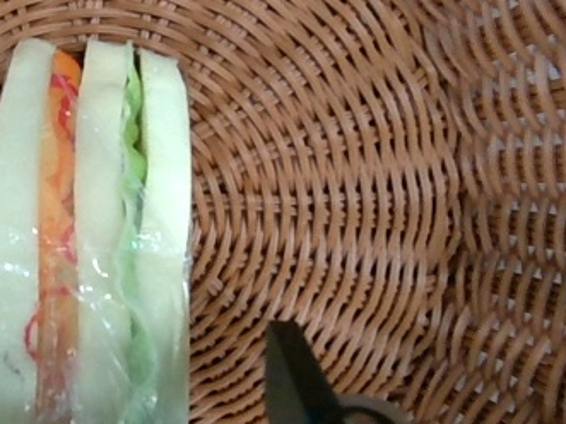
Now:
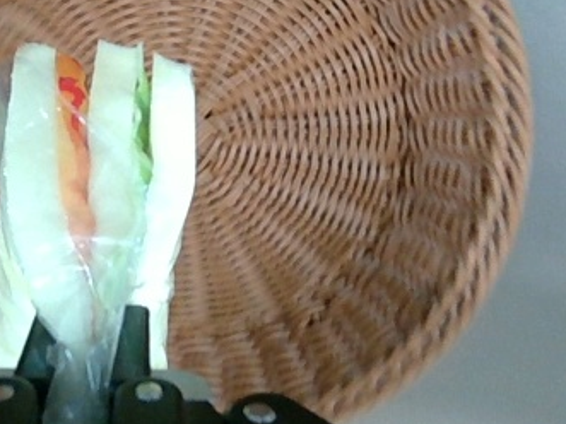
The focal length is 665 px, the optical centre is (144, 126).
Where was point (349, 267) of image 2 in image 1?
hidden
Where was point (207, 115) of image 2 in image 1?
hidden
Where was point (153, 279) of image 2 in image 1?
moved
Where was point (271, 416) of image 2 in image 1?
on the gripper
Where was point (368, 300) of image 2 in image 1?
out of view
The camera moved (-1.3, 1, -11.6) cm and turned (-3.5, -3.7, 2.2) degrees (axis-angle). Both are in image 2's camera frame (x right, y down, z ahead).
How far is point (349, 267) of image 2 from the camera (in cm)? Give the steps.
In image 1: hidden, so can't triangulate
Depth ≈ 32.9 cm
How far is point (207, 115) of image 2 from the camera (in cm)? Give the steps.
In image 1: hidden, so can't triangulate
Depth ≈ 32.8 cm
